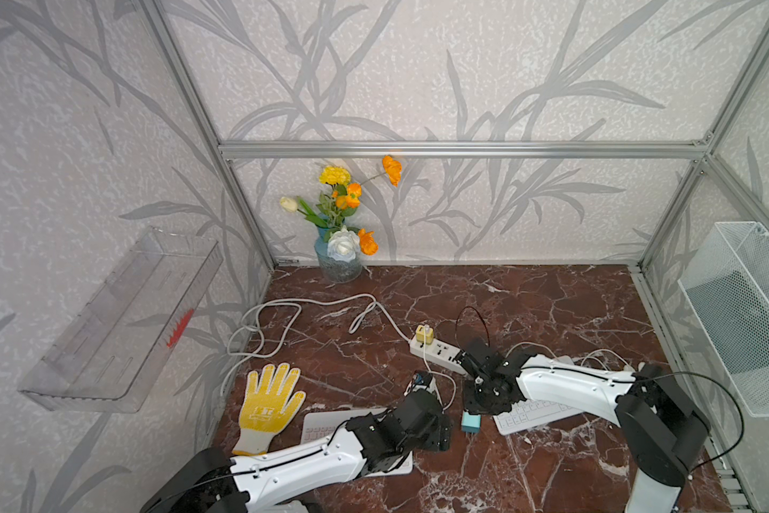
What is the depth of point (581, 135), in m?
0.97
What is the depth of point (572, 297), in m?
1.16
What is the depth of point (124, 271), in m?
0.70
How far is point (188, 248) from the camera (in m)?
0.89
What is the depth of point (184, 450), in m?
0.87
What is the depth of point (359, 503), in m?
0.80
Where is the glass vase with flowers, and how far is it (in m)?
(340, 248), 0.901 m
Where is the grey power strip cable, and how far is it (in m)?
(291, 301), 1.137 m
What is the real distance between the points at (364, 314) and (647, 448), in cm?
79.4
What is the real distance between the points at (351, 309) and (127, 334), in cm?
51.8
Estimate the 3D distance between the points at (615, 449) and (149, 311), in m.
1.01
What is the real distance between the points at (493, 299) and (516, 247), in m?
0.20
